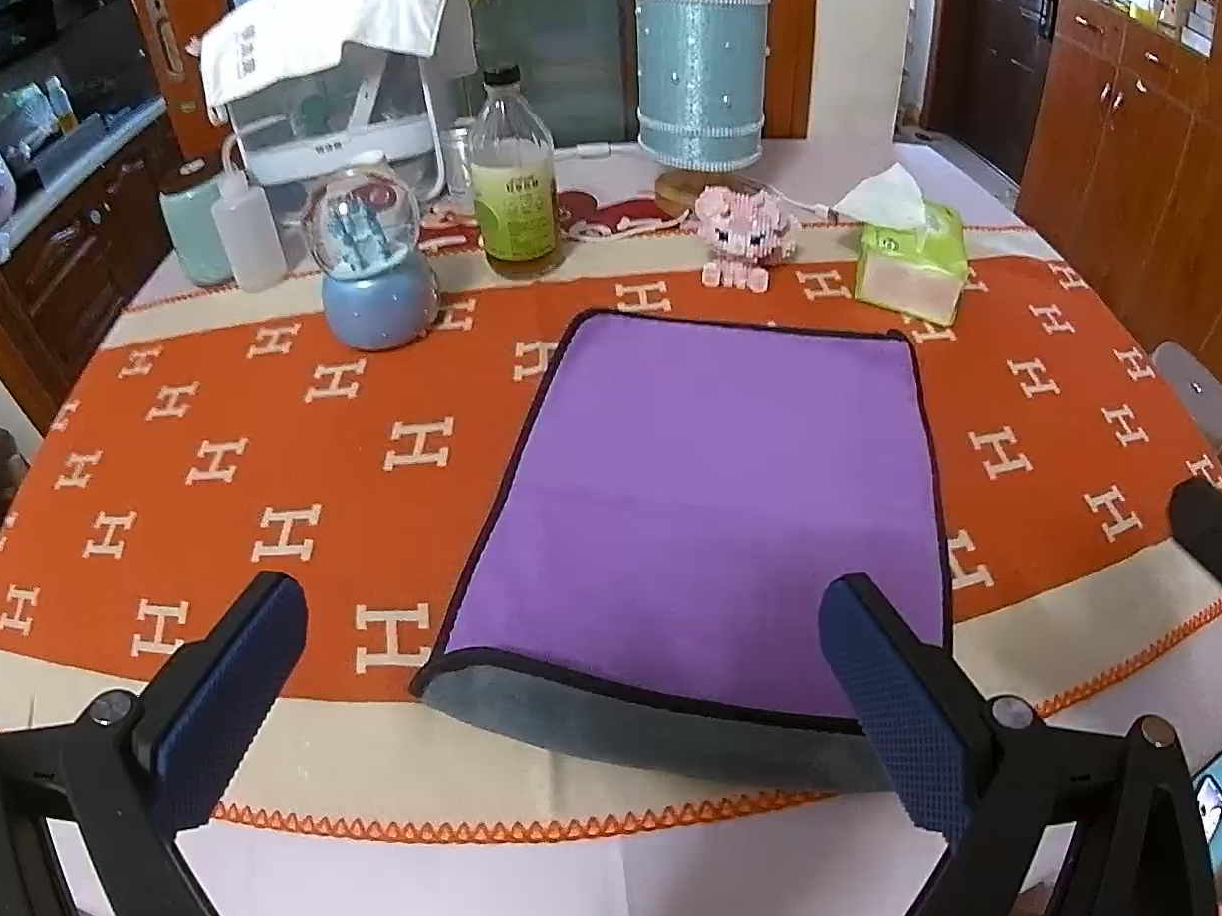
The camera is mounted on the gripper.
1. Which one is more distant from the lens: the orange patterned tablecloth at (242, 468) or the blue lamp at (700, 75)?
blue lamp
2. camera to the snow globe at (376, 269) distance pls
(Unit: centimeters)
46.6
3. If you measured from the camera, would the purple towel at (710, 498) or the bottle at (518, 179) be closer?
purple towel
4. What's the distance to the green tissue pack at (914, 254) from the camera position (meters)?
0.453
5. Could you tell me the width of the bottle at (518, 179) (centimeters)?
7.4
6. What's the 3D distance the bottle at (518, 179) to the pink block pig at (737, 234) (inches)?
7.6
